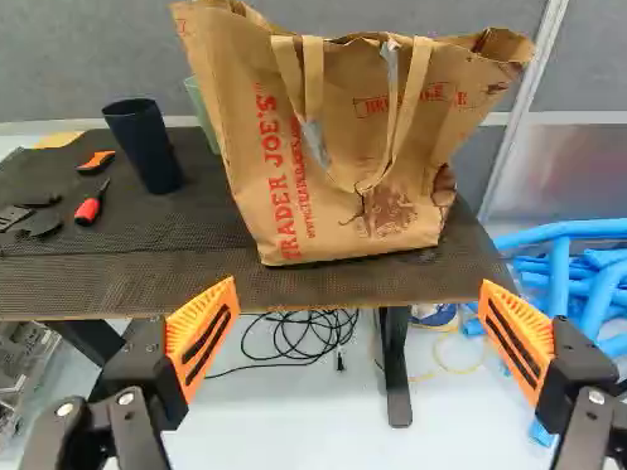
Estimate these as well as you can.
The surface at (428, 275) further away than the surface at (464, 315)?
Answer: No.
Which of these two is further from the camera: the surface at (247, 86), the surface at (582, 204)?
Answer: surface at (582, 204)
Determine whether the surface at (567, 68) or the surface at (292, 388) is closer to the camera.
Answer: surface at (567, 68)
